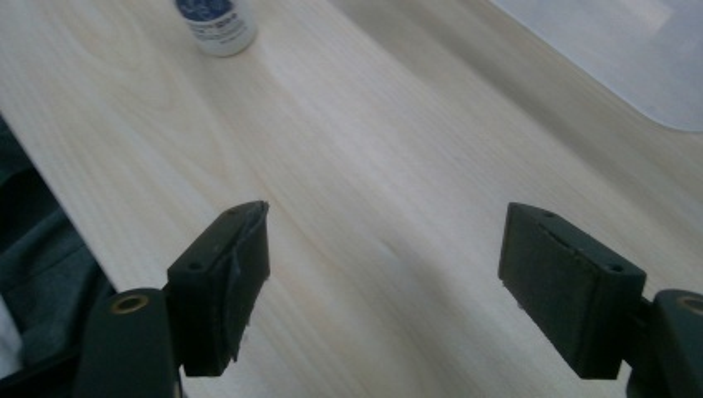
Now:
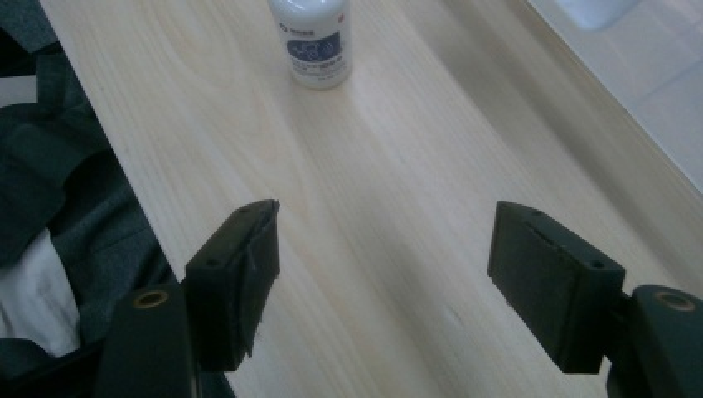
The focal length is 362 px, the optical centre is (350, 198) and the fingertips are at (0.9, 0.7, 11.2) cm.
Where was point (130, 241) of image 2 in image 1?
[72, 258]
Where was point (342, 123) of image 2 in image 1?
[253, 84]
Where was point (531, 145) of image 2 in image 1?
[441, 74]
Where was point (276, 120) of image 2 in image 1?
[187, 91]
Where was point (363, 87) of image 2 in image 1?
[270, 47]
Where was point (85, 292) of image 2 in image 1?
[27, 318]
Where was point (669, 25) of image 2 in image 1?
out of view
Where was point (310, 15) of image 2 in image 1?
out of view
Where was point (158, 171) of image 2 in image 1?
[71, 160]
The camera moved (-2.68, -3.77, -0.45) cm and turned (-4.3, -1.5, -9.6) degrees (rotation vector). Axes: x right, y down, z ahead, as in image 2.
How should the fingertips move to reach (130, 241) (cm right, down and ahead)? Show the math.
Same point in image 1: (72, 258)
Lens distortion: small
Without the rotation = (72, 258) rotated by (4.3, 1.5, 9.6) degrees = (84, 185)
Parallax in y = 185 - 241 = -56 px
Pixels from centre = 185 - 198 = -13 px
Depth = (focal length × move down - pixels from centre × move ahead) / parallax = (362 × (-3.77) - (-13) × (-0.45)) / (-56) = (-1364.74 - 5.85) / (-56) = -1370.59 / (-56) = 24.5 cm
Right of the camera ≈ -15.1 cm
Down from the camera ≈ 2.9 cm
Offset = (right, down, depth) - fingertips = (-15.1, 2.9, 24.5) - (0.9, 0.7, 11.2) = (-16.0, 2.2, 13.3) cm
Between the fingers? no
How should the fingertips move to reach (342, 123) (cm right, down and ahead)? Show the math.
Same point in image 1: (253, 84)
Lens distortion: small
Without the rotation = (253, 84) rotated by (4.3, 1.5, 9.6) degrees = (283, 40)
Parallax in y = 40 - 123 = -83 px
Pixels from centre = 40 - 198 = -158 px
Depth = (focal length × move down - pixels from centre × move ahead) / parallax = (362 × (-3.77) - (-158) × (-0.45)) / (-83) = (-1364.74 - 71.1) / (-83) = -1435.84 / (-83) = 17.3 cm
Right of the camera = (x - centre x) × depth / focal length = (342 - 350) × 17.3 / 362 = -0.4 cm
Down from the camera = (y - centre y) × depth / focal length = (123 - 198) × 17.3 / 362 = -3.6 cm
Offset = (right, down, depth) - fingertips = (-0.4, -3.6, 17.3) - (0.9, 0.7, 11.2) = (-1.3, -4.3, 6.1) cm
Between the fingers? no
